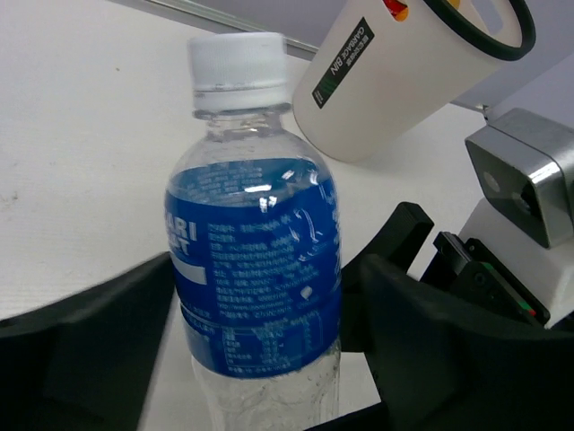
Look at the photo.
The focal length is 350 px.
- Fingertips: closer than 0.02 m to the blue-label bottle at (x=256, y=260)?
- no
